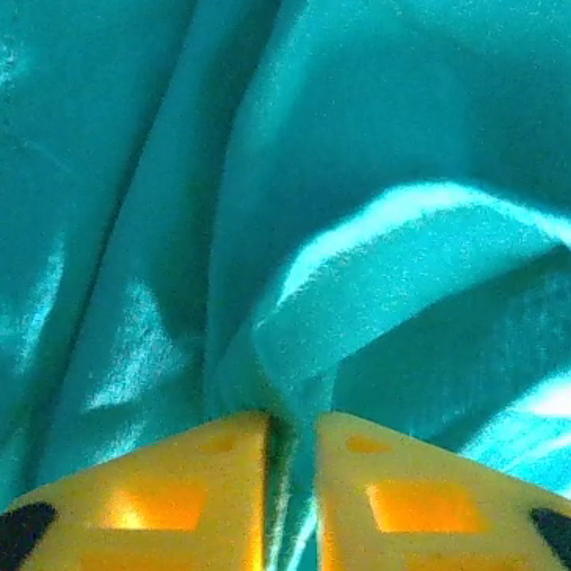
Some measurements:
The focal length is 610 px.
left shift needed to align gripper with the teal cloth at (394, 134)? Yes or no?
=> no
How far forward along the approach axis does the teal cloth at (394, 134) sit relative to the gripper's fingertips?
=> 3.6 cm
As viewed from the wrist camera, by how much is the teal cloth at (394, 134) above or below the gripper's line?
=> up: 3.7 cm
